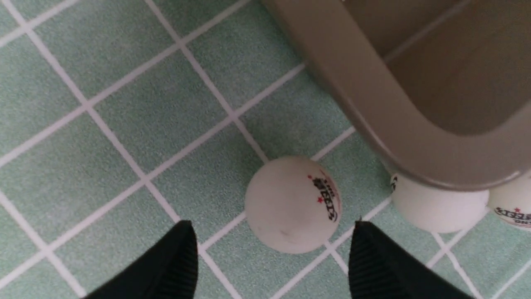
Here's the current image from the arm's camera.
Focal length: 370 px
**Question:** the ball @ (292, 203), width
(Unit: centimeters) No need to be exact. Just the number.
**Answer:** 4

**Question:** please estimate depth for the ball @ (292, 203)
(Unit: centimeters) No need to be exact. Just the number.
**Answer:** 14

